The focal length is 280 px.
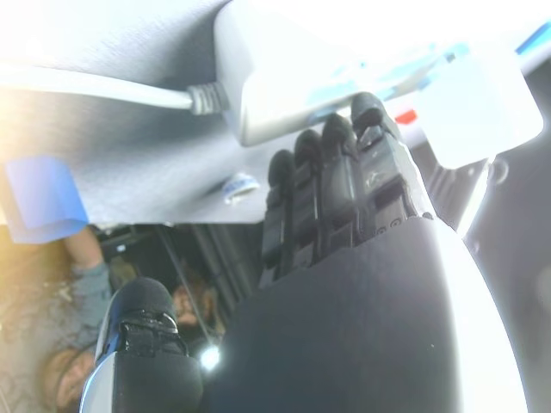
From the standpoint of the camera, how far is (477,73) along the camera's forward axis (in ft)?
0.52

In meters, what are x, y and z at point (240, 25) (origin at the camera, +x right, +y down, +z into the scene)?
(-0.019, -0.069, 0.100)

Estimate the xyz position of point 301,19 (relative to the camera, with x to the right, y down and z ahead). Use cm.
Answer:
(0.2, -7.1, 10.1)

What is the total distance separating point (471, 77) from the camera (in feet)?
0.53

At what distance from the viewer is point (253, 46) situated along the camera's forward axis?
0.10m

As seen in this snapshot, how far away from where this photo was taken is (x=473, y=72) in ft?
0.53

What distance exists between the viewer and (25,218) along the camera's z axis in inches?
5.04

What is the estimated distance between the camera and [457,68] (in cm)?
16.6

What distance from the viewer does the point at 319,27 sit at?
10.3 cm

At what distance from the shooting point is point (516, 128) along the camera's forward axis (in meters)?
0.15

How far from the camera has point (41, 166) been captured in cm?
13.7
